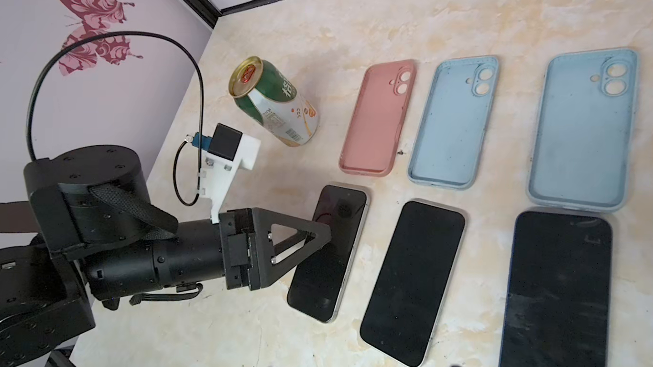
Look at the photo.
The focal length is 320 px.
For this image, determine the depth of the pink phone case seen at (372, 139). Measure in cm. 41.5 cm
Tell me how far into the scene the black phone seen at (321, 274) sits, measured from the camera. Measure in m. 0.379 m
